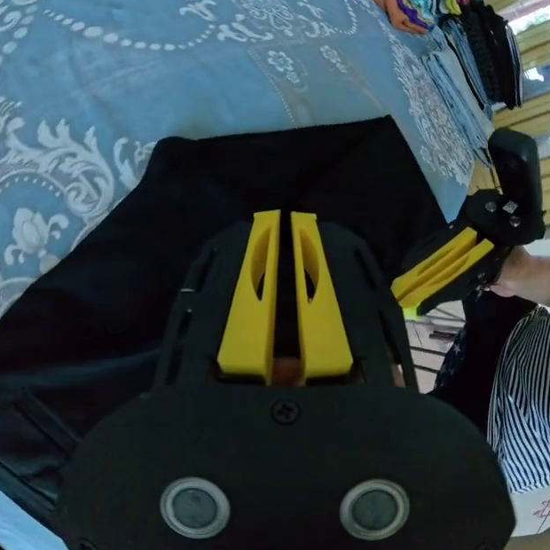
Which is at less depth: the spot at (461, 84) or the spot at (381, 231)?
The spot at (381, 231).
Please report the distance between the lens and the spot at (360, 8). Give it in cm.
Approx. 60.5 cm.
Which of the spot at (434, 144) and the spot at (360, 136) is the camera farther from?
The spot at (434, 144).
Where along the depth axis is the spot at (89, 352), counting from the camera? Give it in cm.
Approx. 26.9 cm.
Please give distance of the spot at (101, 82) from the spot at (381, 231). Give it in cm.
Approx. 65.1 cm.
What's the distance from my viewpoint to the spot at (101, 82)? Give it in cm.
Approx. 27.3 cm.
Give the 3D distance separating the spot at (89, 352) and the spot at (434, 144). Give it in cm.
Approx. 117.4 cm.
